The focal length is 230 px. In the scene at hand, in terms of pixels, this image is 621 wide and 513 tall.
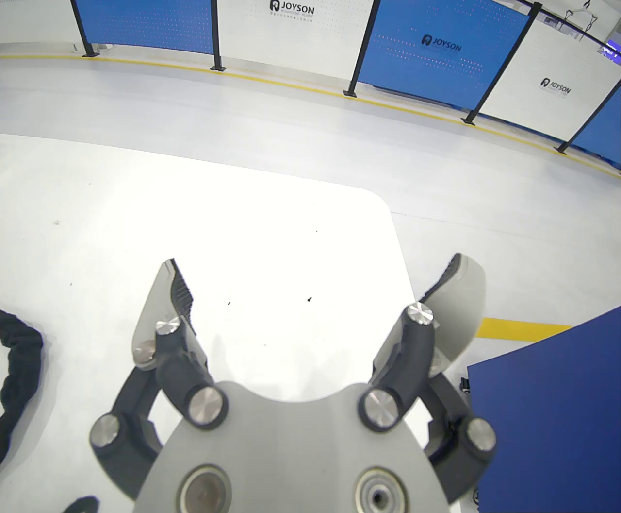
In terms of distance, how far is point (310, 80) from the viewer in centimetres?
232.9

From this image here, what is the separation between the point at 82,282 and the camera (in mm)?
248

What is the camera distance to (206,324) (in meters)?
0.243

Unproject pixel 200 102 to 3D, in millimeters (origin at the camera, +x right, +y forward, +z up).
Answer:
(-804, 1818, 1170)

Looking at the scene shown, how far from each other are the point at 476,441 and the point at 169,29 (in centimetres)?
317.2

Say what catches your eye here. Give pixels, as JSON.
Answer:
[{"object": "dark blue panel", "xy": [548, 413]}, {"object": "chain lock", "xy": [19, 347]}]

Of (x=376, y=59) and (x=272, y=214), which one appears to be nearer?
(x=272, y=214)

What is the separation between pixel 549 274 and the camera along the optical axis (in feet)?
4.143

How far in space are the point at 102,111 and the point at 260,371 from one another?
2.165m

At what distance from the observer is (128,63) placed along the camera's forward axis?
2140mm

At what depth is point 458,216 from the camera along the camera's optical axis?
4.771 feet

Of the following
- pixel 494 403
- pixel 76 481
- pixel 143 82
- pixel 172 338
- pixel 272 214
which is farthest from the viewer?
pixel 143 82

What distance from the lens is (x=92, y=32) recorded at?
2034 millimetres

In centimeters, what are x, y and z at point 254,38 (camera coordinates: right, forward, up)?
(-42.3, 207.6, 196.4)

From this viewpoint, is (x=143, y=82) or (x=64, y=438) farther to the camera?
(x=143, y=82)

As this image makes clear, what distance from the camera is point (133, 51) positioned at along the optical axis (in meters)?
2.210

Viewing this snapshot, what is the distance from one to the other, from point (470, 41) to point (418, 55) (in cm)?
49.4

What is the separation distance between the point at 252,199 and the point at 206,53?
2714 mm
